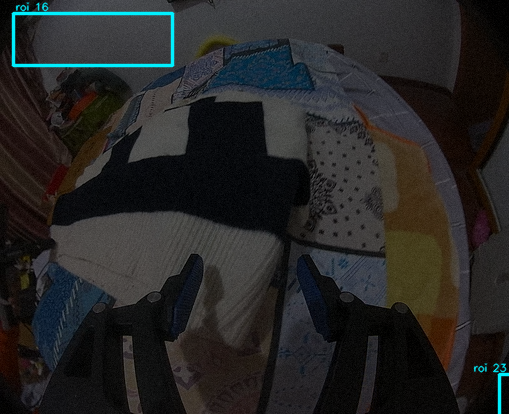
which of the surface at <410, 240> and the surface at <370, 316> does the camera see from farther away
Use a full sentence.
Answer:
Depth comparison of the surface at <410, 240> and the surface at <370, 316>: the farther is the surface at <410, 240>.
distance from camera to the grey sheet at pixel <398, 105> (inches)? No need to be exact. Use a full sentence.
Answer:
Looking through the camera, the grey sheet at pixel <398, 105> is about 11 inches away.
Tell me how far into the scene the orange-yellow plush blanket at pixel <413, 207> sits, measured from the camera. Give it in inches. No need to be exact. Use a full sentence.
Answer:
Measured from the camera, the orange-yellow plush blanket at pixel <413, 207> is 8 inches away.
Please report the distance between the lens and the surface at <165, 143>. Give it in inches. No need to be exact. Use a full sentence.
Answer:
Along the camera's viewing axis, the surface at <165, 143> is 9 inches out.
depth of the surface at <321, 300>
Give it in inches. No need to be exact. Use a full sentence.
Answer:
The surface at <321, 300> sits 3 inches from the camera.
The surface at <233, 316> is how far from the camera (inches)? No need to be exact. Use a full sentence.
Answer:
The surface at <233, 316> is at a depth of 4 inches.
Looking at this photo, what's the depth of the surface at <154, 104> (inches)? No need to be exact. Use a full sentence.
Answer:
As far as I can tell, the surface at <154, 104> is 22 inches from the camera.
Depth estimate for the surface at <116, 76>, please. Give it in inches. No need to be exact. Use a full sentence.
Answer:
The scene depth at the surface at <116, 76> is 42 inches.
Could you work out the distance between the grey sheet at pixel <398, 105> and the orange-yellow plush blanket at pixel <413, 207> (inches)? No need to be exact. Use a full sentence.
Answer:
Between the grey sheet at pixel <398, 105> and the orange-yellow plush blanket at pixel <413, 207>, the distance is 10 inches.
